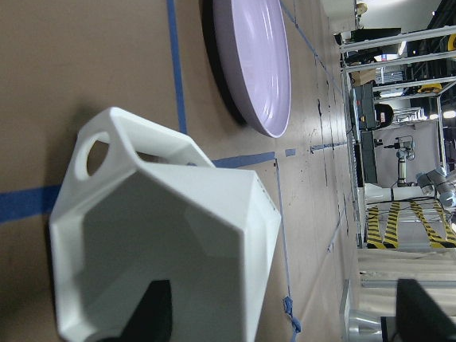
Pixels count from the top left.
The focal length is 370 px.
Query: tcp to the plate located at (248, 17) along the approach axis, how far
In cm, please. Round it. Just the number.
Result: 26
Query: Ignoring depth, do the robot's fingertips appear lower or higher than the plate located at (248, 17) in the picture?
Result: lower
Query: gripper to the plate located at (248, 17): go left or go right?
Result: left
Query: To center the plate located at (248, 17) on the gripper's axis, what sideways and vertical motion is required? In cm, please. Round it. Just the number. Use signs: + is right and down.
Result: -2, -18
